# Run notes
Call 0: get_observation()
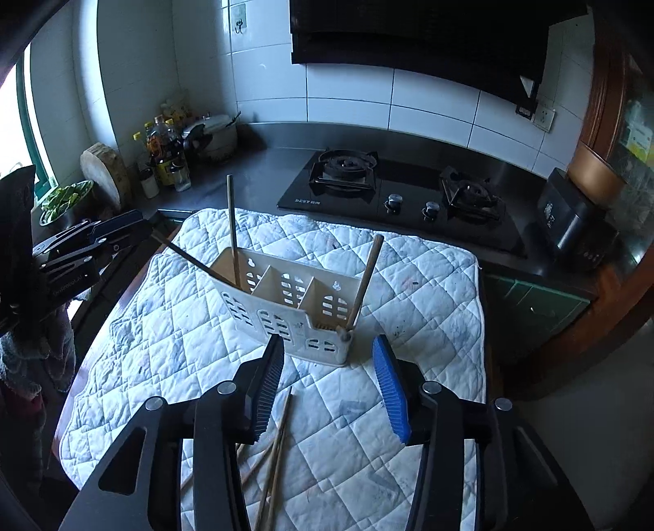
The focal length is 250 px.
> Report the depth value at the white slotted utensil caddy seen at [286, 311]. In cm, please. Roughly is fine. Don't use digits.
Twenty-eight centimetres
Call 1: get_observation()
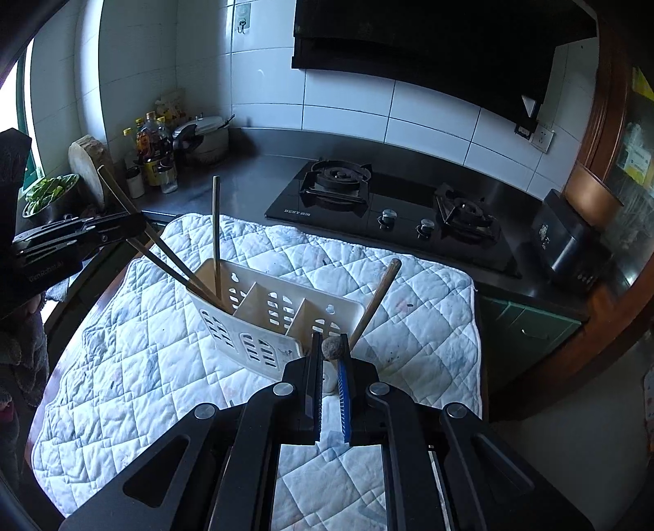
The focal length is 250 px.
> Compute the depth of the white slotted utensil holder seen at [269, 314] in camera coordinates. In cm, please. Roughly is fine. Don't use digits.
Thirty-two centimetres
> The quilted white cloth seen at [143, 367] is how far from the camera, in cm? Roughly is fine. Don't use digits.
Thirty-one centimetres
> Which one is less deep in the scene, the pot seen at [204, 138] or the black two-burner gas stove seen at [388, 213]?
The black two-burner gas stove
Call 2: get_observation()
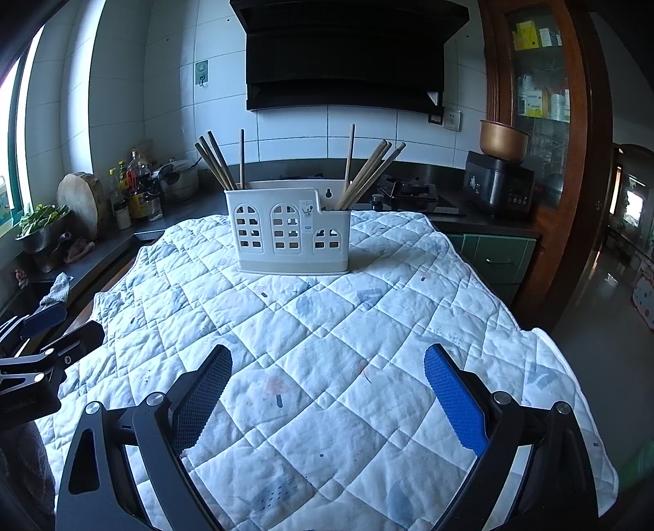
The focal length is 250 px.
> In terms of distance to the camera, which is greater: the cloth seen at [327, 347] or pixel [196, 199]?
Pixel [196, 199]
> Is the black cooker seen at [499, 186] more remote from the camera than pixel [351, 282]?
Yes
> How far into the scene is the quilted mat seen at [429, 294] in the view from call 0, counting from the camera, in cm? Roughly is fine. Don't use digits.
Forty-five centimetres
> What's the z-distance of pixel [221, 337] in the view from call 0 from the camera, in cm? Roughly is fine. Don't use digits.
Forty centimetres
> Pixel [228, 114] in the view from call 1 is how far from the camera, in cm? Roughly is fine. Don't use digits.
Eighty-eight centimetres
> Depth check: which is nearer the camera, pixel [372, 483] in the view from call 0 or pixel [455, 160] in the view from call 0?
Pixel [372, 483] in the view from call 0
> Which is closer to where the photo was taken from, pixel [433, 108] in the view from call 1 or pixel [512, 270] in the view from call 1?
Pixel [512, 270] in the view from call 1
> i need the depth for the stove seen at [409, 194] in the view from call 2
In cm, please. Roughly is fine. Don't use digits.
Ninety-one centimetres
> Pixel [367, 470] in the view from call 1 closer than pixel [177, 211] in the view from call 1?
Yes
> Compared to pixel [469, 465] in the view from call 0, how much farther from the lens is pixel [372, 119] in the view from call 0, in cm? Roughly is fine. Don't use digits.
Fifty-nine centimetres
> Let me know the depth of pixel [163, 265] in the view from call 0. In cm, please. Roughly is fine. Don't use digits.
Fifty centimetres
